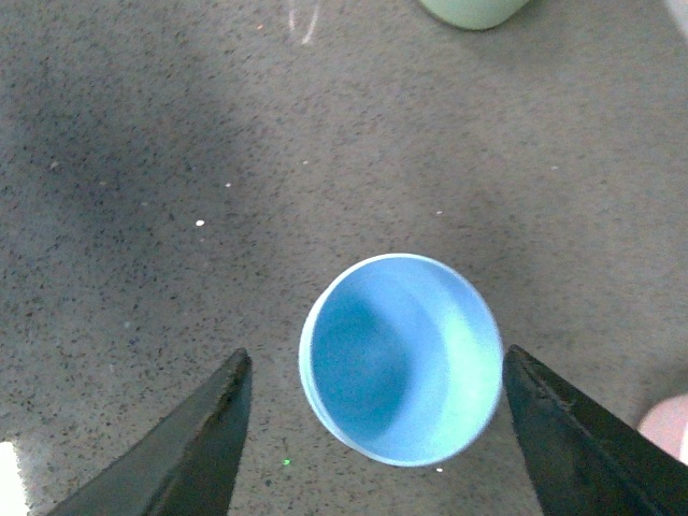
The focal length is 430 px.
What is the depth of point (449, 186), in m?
0.29
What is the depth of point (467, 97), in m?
0.32
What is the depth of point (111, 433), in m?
0.21
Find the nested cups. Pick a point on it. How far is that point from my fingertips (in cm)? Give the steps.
Where the fingertips would meet: pixel (377, 359), depth ≈ 10.0 cm
Nested cups: pixel (400, 357), depth ≈ 23.5 cm
Forward = object depth - fingertip depth = 23.5 - 10.0 = 13.5 cm
Right of the fingertips ≈ 2.3 cm
Down from the fingertips ≈ 2.9 cm
Total distance = √(forward² + right² + down²) = √(13.5² + 2.3² + 2.9²) = 14.0 cm
